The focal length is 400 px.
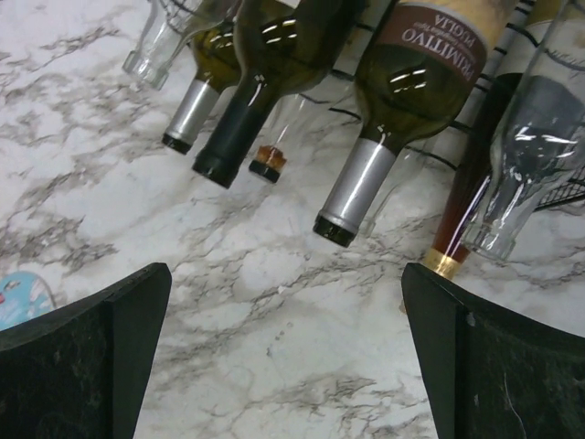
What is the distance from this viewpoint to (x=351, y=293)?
0.40 metres

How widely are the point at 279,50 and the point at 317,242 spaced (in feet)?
0.67

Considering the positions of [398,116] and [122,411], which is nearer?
[122,411]

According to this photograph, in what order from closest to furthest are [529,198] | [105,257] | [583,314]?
[529,198] → [583,314] → [105,257]

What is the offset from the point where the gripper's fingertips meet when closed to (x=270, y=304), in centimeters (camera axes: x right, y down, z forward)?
(-2.1, 6.8, 26.1)

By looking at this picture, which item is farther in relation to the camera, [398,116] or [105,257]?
[105,257]

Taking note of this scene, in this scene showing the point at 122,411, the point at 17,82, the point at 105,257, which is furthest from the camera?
the point at 17,82

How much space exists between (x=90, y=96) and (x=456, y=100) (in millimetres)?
405

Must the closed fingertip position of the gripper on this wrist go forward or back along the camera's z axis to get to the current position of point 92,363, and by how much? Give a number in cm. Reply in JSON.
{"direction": "back", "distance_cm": 5.5}

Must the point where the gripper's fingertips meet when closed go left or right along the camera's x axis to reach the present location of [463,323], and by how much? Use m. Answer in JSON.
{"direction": "right", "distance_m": 0.043}

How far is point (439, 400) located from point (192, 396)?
36.5cm

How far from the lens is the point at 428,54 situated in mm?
227

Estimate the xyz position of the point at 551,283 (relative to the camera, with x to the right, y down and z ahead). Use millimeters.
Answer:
(246, 61, 368)

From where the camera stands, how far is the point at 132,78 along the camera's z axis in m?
0.45

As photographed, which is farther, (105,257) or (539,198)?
(105,257)

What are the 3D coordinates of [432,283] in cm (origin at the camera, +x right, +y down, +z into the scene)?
(4.2, 1.9, 11.7)

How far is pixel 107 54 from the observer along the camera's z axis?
1.509 ft

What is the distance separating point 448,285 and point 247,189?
32.5 centimetres

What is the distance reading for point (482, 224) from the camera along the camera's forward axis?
9.73 inches

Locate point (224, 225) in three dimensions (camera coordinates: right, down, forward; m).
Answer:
(-0.072, 0.006, 0.424)

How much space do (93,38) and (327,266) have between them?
0.38 m

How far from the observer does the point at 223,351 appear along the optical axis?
415 millimetres

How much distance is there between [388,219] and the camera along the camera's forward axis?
0.40 metres

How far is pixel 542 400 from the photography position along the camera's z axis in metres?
0.06

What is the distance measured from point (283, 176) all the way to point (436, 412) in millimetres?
323

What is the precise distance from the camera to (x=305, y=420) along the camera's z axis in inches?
15.62

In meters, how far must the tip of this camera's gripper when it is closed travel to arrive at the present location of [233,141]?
0.14
